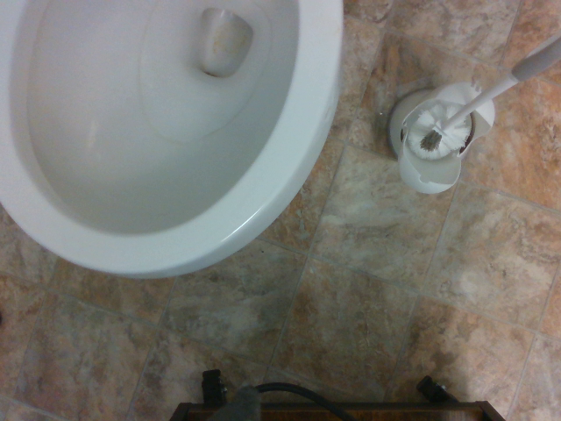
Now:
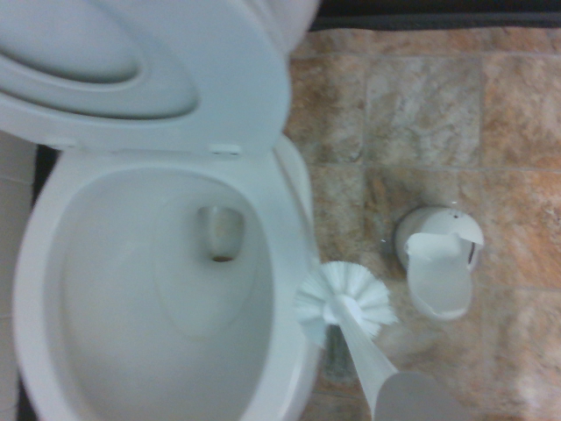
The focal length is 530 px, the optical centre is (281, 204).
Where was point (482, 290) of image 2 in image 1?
[460, 185]
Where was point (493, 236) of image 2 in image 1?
[488, 136]
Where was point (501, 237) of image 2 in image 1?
[495, 139]
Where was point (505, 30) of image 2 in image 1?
out of view
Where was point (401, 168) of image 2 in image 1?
[422, 43]
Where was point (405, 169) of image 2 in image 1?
[425, 45]
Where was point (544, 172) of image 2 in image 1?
[557, 88]
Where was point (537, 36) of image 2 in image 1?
out of view
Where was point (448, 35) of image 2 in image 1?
out of view
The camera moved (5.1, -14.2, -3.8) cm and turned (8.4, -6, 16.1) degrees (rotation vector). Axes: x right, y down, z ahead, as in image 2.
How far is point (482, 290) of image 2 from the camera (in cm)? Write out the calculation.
In image 1: (460, 185)
Lens distortion: small
With the camera's turn undone = (460, 185) rotated by (-8.4, 6, -16.1) degrees = (521, 204)
Shift in y = 204 - 290 = -86 px
Pixels from centre = 204 - 204 = 0 px
Depth = (focal length × move down - pixels from centre × move ahead) / shift = (530 × (-14.2) - 0 × (-3.8)) / (-86) = (-7526 - 0) / (-86) = -7526 / (-86) = 87.5 cm
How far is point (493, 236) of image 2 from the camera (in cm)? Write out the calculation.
In image 1: (488, 136)
Lens distortion: small
With the camera's turn undone = (488, 136) rotated by (-8.4, 6, -16.1) degrees = (533, 148)
Shift in y = 148 - 236 = -88 px
Pixels from centre = 148 - 204 = -56 px
Depth = (focal length × move down - pixels from centre × move ahead) / shift = (530 × (-14.2) - (-56) × (-3.8)) / (-88) = (-7526 - 212.8) / (-88) = -7738.8 / (-88) = 87.9 cm
